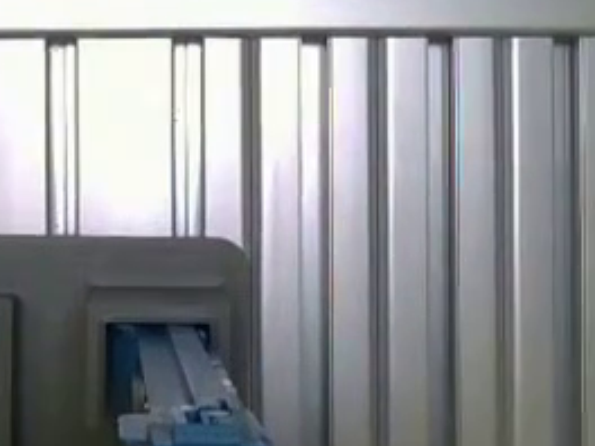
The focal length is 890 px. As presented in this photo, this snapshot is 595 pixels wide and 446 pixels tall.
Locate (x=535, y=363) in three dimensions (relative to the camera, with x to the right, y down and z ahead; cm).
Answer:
(7.3, 4.4, 29.6)

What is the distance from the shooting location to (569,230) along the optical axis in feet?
0.98

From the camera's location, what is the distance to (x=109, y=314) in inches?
9.58

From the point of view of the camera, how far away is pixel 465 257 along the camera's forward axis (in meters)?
0.29

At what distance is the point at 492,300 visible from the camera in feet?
0.96

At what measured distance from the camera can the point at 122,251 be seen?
26.4cm

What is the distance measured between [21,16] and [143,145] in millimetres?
55

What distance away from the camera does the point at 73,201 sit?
26.9 centimetres

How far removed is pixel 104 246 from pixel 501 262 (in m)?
0.12

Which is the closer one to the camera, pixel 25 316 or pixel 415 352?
pixel 25 316

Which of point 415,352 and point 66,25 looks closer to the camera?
point 66,25

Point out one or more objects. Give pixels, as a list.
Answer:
- disk [206, 444]

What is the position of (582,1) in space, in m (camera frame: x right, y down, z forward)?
(0.089, -0.071, 0.296)

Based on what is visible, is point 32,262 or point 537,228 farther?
point 537,228

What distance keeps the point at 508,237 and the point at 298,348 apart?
0.245 ft

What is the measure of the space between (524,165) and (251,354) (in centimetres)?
10.4

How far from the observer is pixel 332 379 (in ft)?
0.93

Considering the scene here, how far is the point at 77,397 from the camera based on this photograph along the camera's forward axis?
261mm
